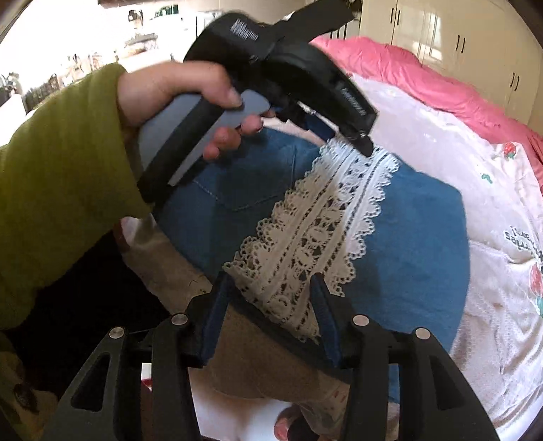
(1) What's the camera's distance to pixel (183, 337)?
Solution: 65 mm.
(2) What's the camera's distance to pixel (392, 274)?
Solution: 132 mm.
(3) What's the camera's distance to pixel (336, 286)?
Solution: 127 mm.
